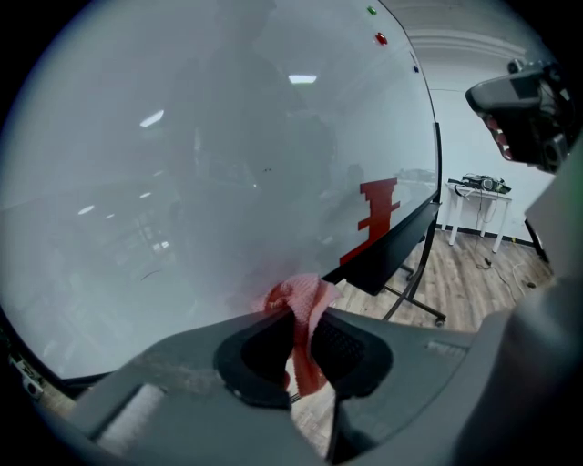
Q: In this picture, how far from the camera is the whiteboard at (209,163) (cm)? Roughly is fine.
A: about 6 centimetres
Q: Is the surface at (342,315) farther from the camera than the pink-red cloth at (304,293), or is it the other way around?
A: the pink-red cloth at (304,293)
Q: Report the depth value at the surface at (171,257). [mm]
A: about 64 millimetres
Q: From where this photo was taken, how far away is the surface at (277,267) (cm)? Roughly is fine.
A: about 10 centimetres
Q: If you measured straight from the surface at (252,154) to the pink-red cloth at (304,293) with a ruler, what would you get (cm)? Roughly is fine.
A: about 10 centimetres
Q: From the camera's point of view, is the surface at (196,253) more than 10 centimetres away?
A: no
